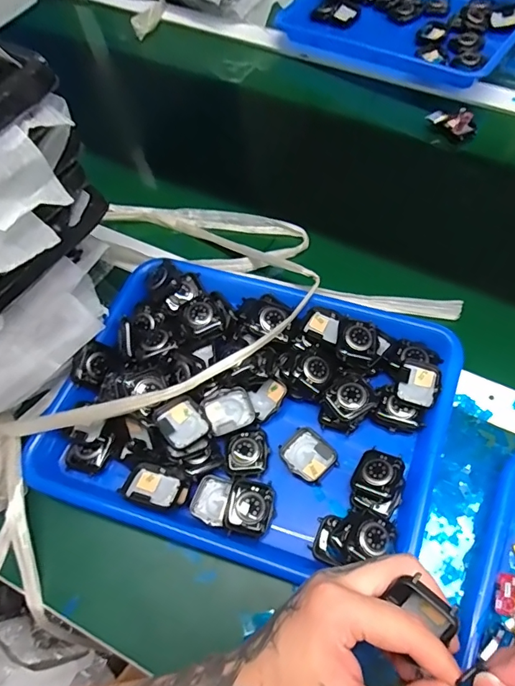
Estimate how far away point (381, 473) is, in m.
0.364
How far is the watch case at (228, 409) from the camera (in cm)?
40.5
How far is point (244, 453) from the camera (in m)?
0.386
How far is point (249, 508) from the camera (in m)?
0.359
